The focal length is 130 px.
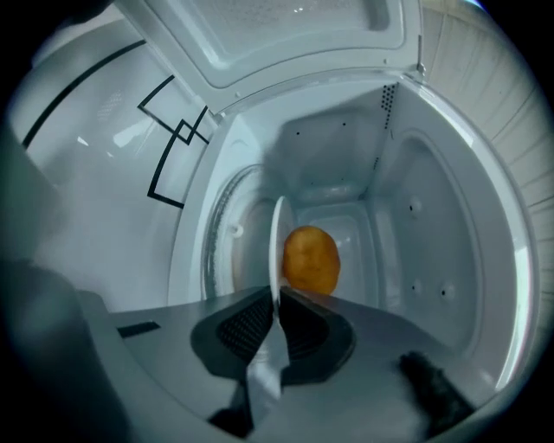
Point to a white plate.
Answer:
[279,247]

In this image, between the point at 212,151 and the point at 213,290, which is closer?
the point at 213,290

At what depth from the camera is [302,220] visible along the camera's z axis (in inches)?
13.07

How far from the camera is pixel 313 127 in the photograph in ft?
0.467

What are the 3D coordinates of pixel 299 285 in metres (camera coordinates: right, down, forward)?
(0.022, 0.067, 0.127)

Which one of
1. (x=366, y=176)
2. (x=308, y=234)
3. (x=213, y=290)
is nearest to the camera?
(x=213, y=290)

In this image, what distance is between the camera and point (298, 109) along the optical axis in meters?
0.118

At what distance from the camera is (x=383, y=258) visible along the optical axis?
0.200 meters

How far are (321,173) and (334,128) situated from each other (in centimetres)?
10.1

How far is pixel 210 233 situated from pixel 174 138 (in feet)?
0.379

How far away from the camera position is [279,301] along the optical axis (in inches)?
3.95

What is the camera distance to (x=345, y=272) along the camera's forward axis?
25.7 centimetres

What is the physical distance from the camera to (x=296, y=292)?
9.6cm

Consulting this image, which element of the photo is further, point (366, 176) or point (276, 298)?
point (366, 176)

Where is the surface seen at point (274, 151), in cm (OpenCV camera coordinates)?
(-0.6, -10.5, 18.3)

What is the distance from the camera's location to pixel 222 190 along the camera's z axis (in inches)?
3.94

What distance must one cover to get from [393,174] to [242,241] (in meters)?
0.219
